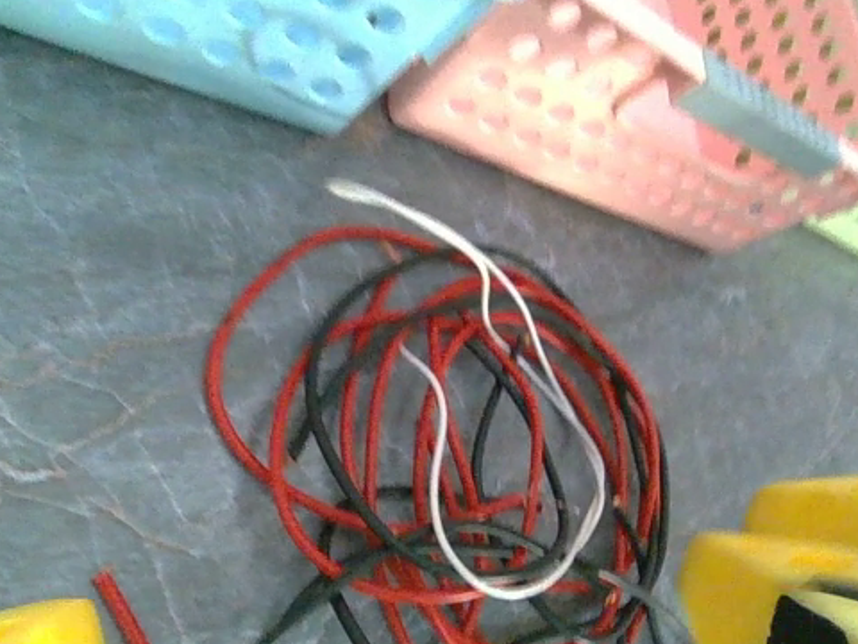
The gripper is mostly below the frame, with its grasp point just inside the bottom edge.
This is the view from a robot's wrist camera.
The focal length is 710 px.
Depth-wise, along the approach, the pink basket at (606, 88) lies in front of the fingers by 16.4 cm.
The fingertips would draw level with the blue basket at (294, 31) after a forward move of 12.2 cm.
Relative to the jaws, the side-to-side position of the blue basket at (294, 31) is 3.5 cm to the left.
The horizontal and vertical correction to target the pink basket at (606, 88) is 5.3 cm to the right and 5.7 cm up.
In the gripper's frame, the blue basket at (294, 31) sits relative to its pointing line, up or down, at 7.2 cm up.
